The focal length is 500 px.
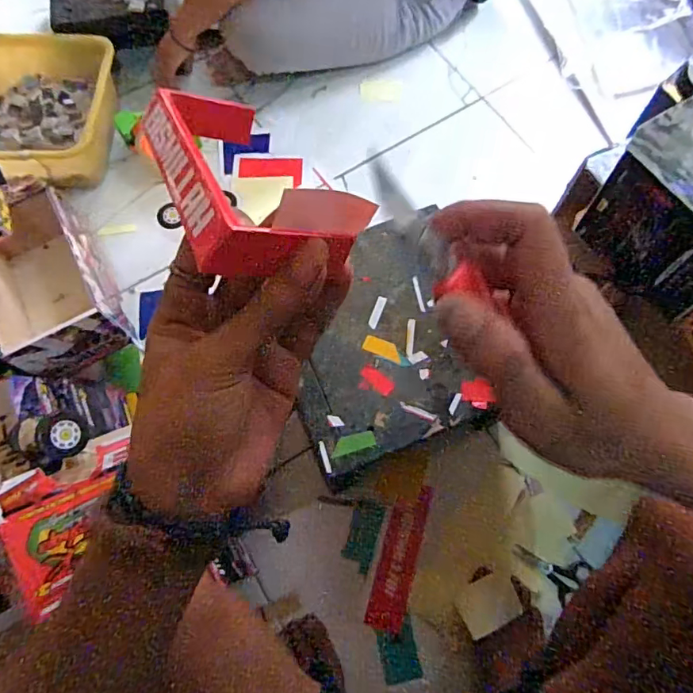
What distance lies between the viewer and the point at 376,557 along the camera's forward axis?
713 millimetres

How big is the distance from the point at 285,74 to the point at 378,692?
1.037m

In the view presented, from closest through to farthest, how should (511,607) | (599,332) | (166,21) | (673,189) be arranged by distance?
(599,332)
(673,189)
(511,607)
(166,21)

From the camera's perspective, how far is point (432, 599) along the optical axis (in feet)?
2.264

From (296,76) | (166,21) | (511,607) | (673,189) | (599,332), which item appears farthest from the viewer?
(296,76)

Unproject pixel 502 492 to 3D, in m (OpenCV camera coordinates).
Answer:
(0.225, 0.212, 0.722)

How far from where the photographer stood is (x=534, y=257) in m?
0.192

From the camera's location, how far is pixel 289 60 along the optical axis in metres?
0.937

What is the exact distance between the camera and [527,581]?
2.266 ft

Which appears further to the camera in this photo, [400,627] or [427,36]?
[427,36]

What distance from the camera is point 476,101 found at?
965 mm

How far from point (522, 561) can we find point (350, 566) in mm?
244

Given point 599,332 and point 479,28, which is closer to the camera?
point 599,332

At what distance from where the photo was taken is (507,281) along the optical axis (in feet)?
0.641

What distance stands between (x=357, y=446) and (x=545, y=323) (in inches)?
15.24

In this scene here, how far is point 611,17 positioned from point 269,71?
25.08 inches

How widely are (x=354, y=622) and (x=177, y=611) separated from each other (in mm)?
236

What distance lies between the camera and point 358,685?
2.140 ft

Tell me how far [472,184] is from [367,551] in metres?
0.652

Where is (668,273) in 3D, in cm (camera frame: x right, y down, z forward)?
(31.7, -7.2, 49.1)

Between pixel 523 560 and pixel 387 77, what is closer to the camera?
pixel 523 560

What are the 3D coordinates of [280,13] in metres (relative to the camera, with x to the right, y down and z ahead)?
(-0.116, -0.582, 0.874)

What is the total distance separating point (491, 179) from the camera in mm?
900
